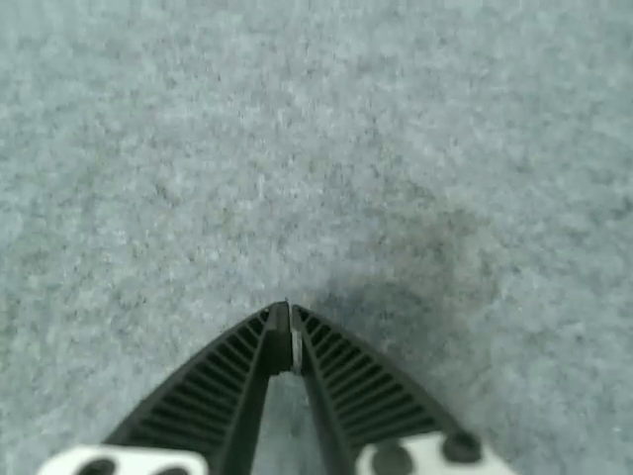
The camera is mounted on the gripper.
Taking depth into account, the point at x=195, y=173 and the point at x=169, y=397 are 13 cm apart.
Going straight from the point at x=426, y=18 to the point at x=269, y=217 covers 16 cm.
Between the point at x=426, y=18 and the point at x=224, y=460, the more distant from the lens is the point at x=426, y=18.
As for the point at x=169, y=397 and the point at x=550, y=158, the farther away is the point at x=550, y=158.
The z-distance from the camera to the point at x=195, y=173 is 20 cm.
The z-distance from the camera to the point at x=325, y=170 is 21 cm.
